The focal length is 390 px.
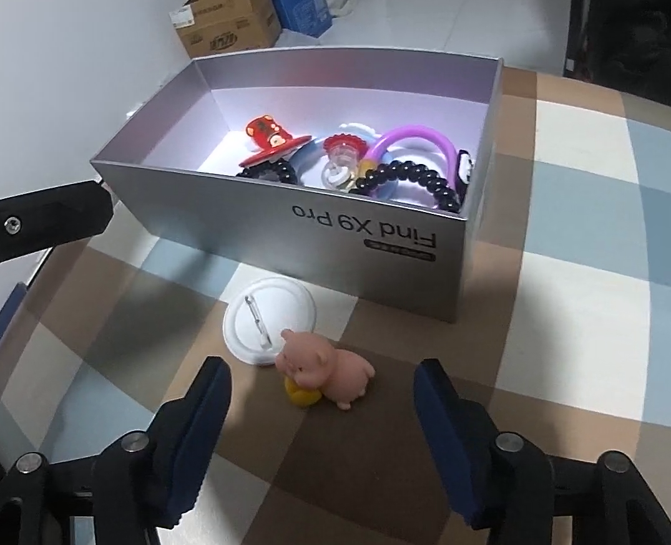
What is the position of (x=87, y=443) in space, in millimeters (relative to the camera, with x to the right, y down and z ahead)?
(-121, 85, 147)

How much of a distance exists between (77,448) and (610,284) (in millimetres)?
260

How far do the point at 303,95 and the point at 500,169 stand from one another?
115mm

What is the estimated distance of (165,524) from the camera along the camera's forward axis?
0.059m

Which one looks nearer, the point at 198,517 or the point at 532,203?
the point at 198,517

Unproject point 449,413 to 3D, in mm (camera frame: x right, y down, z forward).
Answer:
(27, 34, 85)

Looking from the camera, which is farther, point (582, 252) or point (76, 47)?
point (76, 47)

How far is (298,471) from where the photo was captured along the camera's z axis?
0.417 ft

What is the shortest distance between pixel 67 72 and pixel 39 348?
91.8 cm

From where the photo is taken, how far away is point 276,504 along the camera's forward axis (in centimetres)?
12.1

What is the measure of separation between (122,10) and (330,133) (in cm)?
103.5

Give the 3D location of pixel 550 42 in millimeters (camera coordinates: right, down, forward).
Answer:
(712, -745, 949)

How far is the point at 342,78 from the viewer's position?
18.1cm

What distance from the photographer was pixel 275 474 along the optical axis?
0.128m

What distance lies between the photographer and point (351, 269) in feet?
0.469

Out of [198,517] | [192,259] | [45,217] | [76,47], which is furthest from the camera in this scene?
[76,47]

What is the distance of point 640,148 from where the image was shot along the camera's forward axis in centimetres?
16.7

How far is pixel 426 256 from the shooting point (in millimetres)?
115

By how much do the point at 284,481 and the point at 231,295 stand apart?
8.9cm

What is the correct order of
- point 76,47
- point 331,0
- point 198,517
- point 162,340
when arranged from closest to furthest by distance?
point 198,517 → point 162,340 → point 76,47 → point 331,0

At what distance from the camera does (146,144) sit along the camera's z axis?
194 millimetres

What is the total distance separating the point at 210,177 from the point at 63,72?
0.987 meters

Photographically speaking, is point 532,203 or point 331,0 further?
point 331,0
